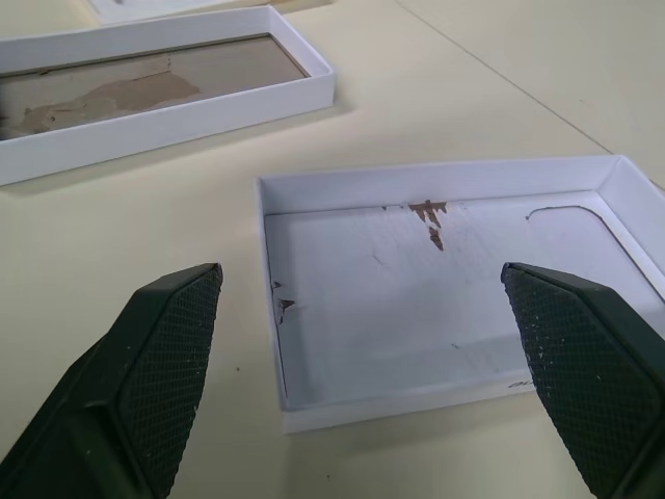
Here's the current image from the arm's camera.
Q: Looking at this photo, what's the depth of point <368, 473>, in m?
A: Roughly 0.132 m.
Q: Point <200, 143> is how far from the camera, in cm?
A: Roughly 23.3 cm.
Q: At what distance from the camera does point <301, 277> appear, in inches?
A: Roughly 7.1 in.
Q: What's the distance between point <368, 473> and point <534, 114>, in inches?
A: Roughly 10.1 in.
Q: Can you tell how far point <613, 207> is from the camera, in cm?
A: Roughly 22.6 cm.
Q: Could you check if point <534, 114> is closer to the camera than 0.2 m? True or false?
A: False.
